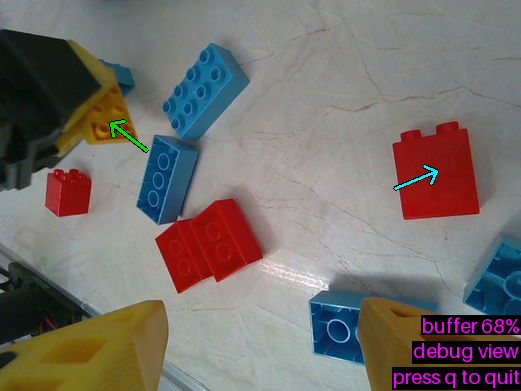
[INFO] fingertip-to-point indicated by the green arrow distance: 19.2 cm
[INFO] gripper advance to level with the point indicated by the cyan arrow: 6.9 cm
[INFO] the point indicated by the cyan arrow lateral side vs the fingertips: right
